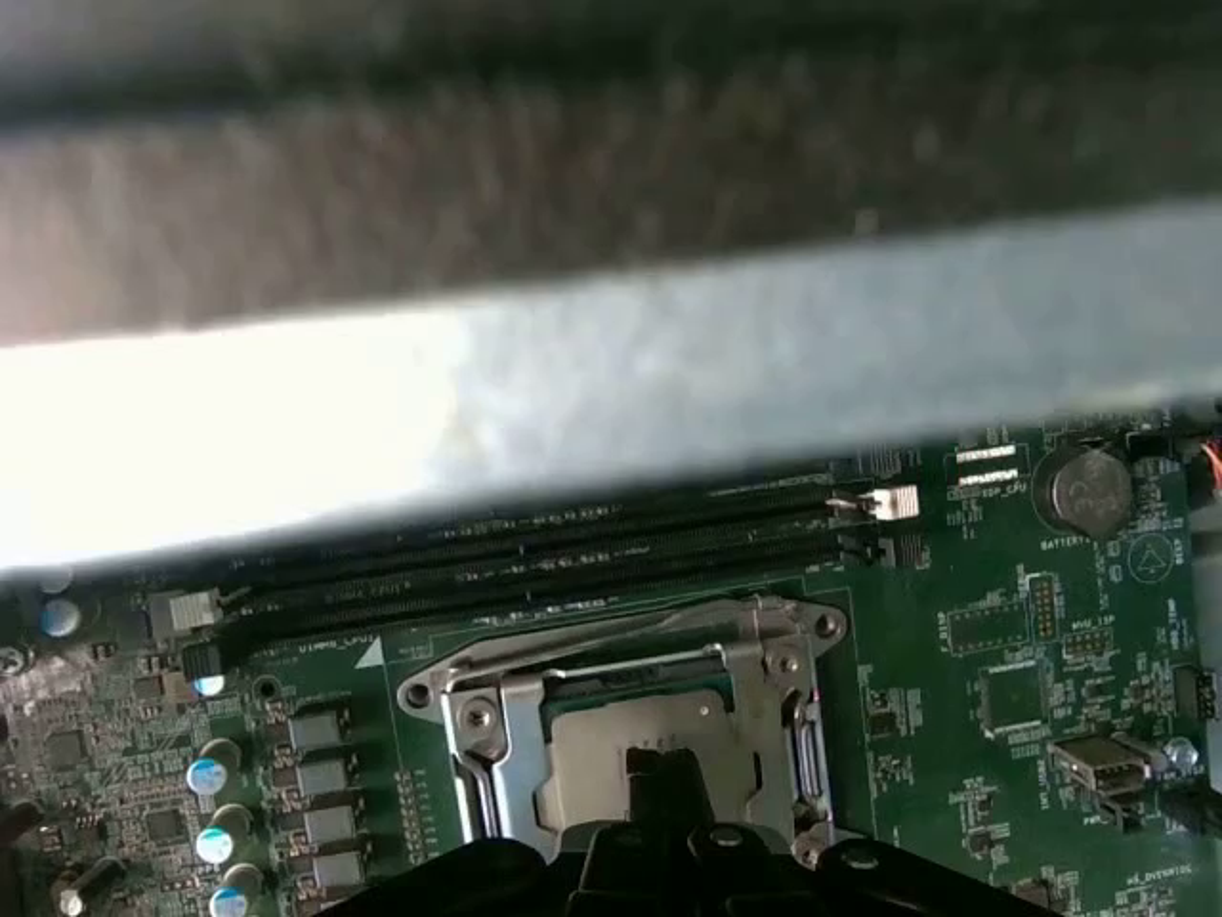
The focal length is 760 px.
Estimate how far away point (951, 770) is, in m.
0.182
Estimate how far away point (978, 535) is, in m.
0.179
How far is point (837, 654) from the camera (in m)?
0.177
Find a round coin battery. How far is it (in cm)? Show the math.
Location: (1087, 490)
Endpoints: (1034, 475), (1134, 503)
Apparent span = sqrt((1134 - 1034)^2 + (503 - 475)^2) = 104 px
True span: about 2.4 cm
Distance from the camera = focal length * true span / apparent span = 760 * 2.4 / 104 = 17.5 cm
